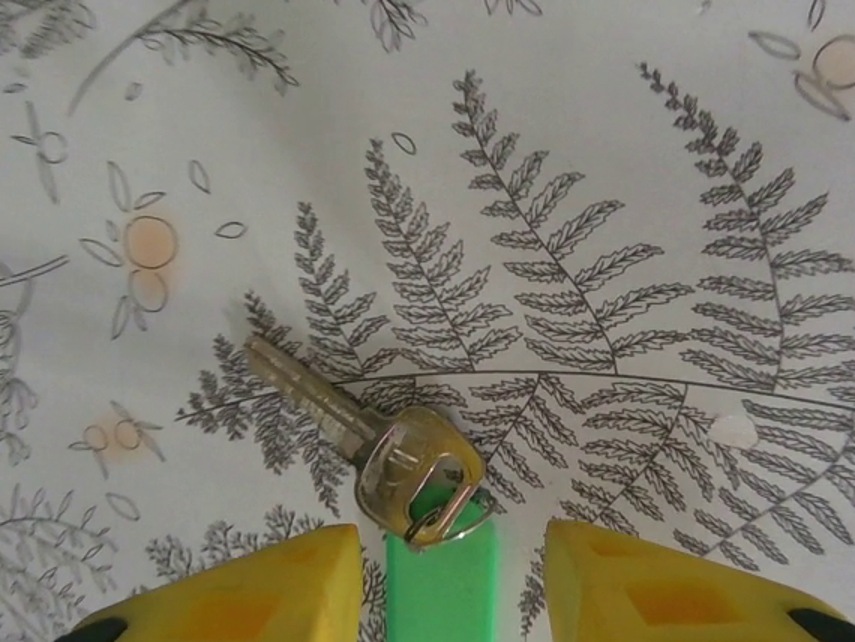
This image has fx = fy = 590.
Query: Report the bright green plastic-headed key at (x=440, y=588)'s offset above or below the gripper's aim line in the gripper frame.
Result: 2.2 cm down.
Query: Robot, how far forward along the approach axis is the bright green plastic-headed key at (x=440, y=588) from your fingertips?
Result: Approx. 1.2 cm.
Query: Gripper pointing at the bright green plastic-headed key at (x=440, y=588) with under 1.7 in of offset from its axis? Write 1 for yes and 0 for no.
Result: 1
